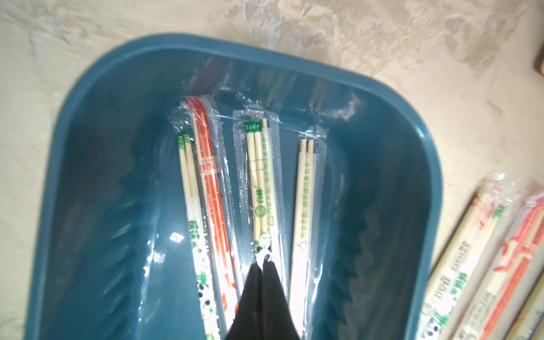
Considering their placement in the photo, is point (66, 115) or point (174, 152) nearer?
point (66, 115)

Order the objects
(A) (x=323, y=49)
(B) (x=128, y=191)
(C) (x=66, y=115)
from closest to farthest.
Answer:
1. (C) (x=66, y=115)
2. (B) (x=128, y=191)
3. (A) (x=323, y=49)

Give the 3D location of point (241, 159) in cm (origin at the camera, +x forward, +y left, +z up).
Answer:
(13.4, 1.7, 0.5)

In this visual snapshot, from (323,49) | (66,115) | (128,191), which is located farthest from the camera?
(323,49)

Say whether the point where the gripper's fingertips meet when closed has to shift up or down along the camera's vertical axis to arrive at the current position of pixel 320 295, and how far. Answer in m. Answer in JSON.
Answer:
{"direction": "down", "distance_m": 0.041}

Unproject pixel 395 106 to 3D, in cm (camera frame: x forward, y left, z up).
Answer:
(8.0, -5.5, 2.3)

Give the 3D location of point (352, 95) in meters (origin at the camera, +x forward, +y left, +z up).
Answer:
(0.087, -0.040, 0.030)

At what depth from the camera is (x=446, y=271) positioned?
0.504 ft

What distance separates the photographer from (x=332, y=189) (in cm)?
14.1

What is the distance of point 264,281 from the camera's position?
0.075 meters

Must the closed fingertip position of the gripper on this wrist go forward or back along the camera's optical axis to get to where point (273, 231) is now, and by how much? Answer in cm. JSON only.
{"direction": "forward", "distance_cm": 4.1}

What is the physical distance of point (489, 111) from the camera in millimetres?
152

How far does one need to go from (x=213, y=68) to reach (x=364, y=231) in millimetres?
121

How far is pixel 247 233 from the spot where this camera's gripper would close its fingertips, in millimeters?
45

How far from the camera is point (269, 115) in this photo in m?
0.131

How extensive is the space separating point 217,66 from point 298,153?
7.7cm

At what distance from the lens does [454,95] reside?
0.492ft

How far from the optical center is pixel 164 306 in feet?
0.468

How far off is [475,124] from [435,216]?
0.131 meters

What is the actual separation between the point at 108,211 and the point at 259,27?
14.8 cm

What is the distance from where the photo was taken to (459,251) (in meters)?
0.153

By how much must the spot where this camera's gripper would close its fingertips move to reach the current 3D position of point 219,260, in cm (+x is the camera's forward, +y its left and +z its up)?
(3.8, 3.3, -1.2)

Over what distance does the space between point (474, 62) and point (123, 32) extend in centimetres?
26.4

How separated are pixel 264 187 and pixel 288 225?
3.4 cm

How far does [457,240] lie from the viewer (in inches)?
6.00

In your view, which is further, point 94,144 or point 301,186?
point 301,186

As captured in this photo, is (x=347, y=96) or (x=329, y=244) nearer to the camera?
(x=347, y=96)
